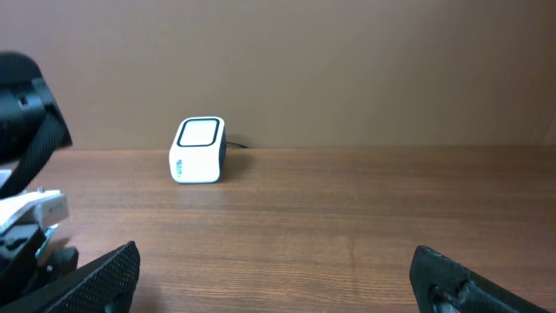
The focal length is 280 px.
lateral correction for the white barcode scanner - left 139 mm
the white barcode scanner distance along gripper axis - 380 mm
